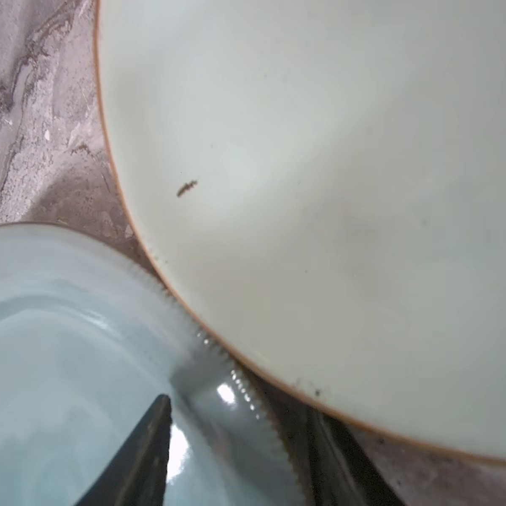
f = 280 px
How far do the fingertips need to slide left or right to match up with the cream plate seen at column 390, row 171?
=> Right 42 mm
What is the up/down distance the TCP must travel in the tool frame to align with the cream plate seen at column 390, row 171?
=> Up 71 mm
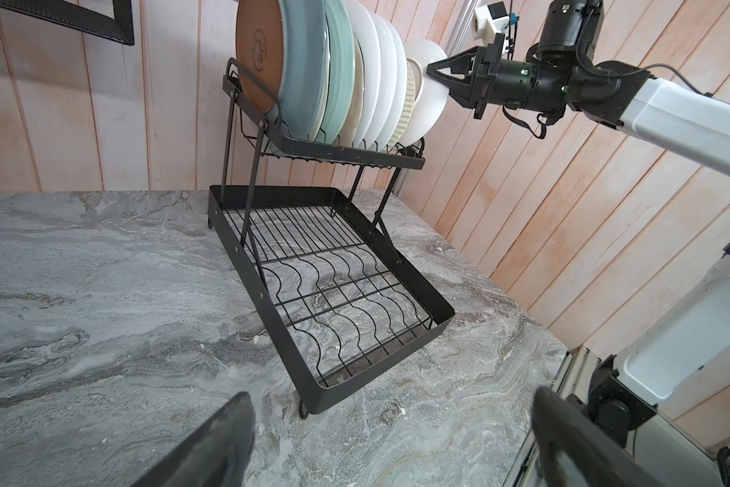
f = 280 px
How far do the fingertips need to slide left or right to match up with the dish rack seen at column 351, row 310?
=> Left 67 mm
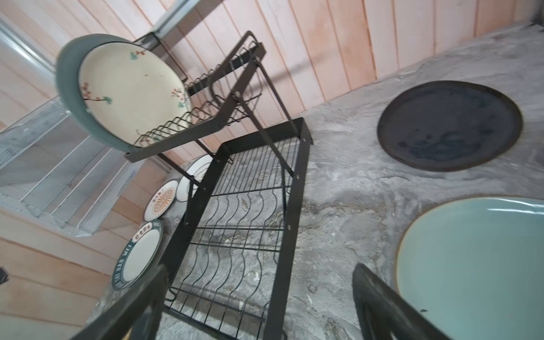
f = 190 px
How far do the fingertips need to slide left or right to match up with the cream plate seen at column 133, row 90?
=> Left 241 mm
